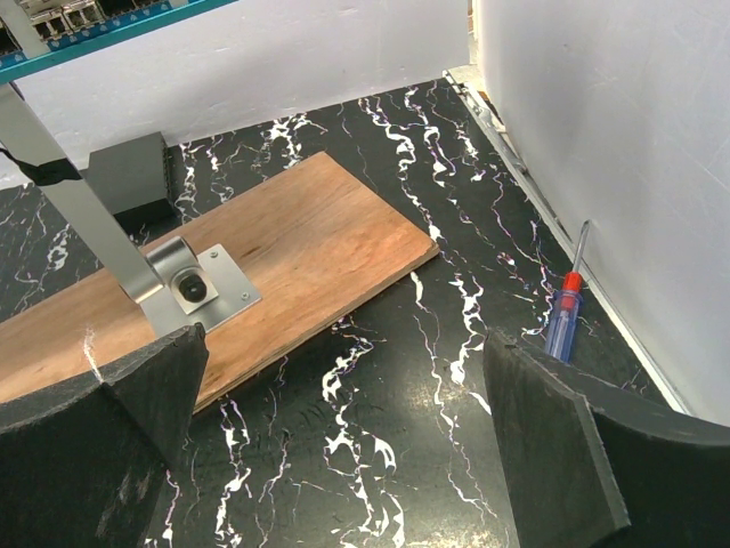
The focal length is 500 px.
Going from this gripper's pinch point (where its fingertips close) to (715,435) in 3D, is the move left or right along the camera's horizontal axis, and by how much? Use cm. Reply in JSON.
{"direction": "right", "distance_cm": 5.3}

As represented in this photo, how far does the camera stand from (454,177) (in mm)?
572

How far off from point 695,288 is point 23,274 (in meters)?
0.67

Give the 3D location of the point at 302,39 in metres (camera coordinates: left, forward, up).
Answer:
(0.083, 0.661, 0.313)

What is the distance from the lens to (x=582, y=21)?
1.302 feet

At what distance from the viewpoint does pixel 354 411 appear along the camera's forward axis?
0.40 meters

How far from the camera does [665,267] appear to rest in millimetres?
376

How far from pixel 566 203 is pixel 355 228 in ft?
0.72

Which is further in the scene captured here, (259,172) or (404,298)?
(259,172)

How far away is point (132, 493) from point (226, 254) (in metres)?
0.43

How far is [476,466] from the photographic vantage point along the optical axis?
0.36 meters

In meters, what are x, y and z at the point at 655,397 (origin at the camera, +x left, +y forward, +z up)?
(-0.221, 0.372, -0.094)

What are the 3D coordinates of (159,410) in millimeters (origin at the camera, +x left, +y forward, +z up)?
(49, 117, -33)

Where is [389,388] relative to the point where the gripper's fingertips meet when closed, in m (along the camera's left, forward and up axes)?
(-0.028, 0.261, -0.076)

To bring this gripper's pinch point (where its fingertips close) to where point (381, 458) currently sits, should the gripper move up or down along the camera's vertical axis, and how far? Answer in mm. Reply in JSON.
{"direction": "down", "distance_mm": 121}

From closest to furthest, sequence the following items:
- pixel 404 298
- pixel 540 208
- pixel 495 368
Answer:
1. pixel 495 368
2. pixel 404 298
3. pixel 540 208

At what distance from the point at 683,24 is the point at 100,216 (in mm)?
422

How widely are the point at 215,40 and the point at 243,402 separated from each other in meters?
0.48

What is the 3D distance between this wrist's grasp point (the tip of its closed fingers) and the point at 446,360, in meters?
0.29

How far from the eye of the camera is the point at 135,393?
4.13 inches

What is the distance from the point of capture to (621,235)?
0.43 metres

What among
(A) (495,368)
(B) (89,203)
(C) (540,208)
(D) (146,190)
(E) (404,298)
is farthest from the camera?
(D) (146,190)

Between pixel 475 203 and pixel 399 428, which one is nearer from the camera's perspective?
pixel 399 428

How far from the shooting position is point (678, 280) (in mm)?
363

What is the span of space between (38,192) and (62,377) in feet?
1.16

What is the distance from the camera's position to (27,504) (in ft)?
0.23

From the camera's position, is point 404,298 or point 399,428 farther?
point 404,298
